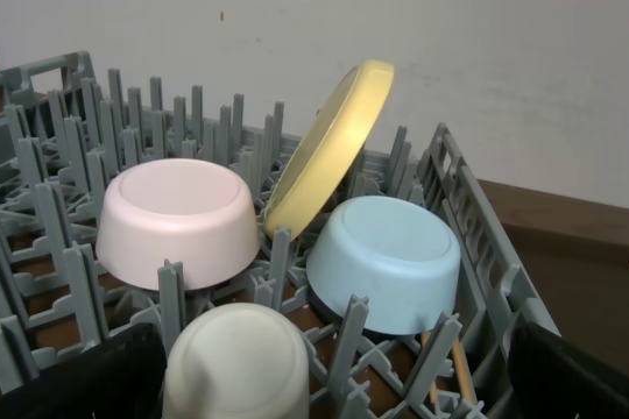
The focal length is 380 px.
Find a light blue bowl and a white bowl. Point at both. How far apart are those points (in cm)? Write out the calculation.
Light blue bowl: pixel (383, 256), depth ≈ 24.1 cm
White bowl: pixel (179, 214), depth ≈ 24.2 cm
Difference in the image plane ≈ 13.3 cm
Depth difference = 24.2 - 24.1 = 0.1 cm
Straight-line distance = √(difference in the image plane² + depth difference²) = √(13.3² + 0.1²) = 13.3 cm
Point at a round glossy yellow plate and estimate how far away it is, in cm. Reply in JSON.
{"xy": [326, 150], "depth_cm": 25.1}
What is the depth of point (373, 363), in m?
0.268
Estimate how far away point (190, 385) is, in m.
0.140
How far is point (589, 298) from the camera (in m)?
0.399
